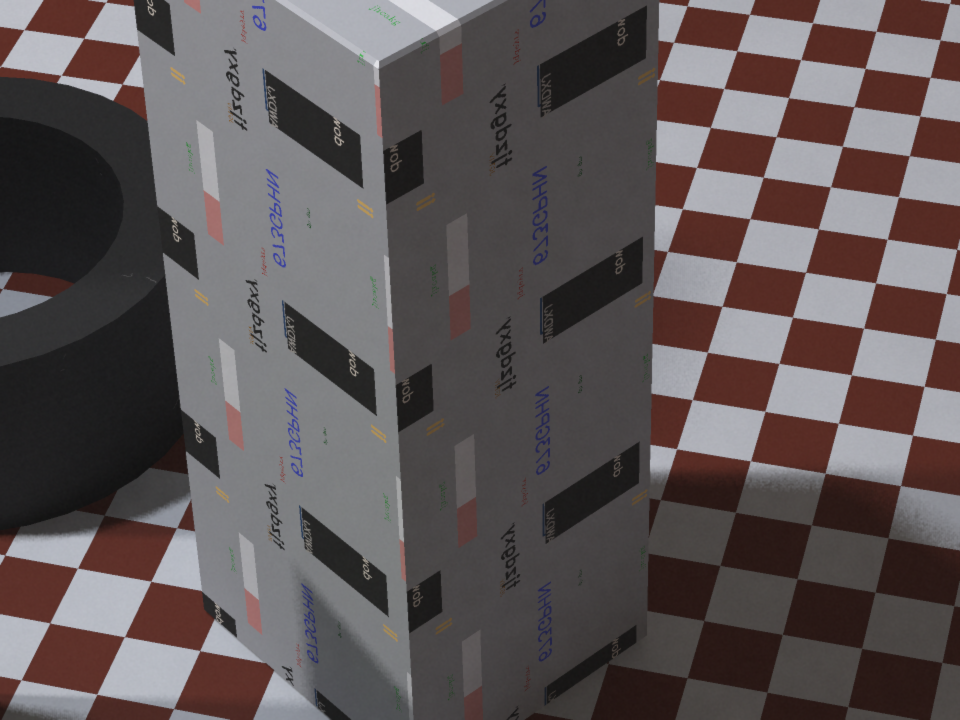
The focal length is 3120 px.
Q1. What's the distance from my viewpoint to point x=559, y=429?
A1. Close to 0.608 metres.

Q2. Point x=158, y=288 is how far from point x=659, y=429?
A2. Around 0.121 metres, point to point.

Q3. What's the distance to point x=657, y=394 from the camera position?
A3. About 0.730 metres.

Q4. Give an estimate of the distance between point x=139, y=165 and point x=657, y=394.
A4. Straight line: 0.132 metres.

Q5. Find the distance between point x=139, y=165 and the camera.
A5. 0.721 metres or so.

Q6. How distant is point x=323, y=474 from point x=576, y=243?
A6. It's about 0.069 metres.

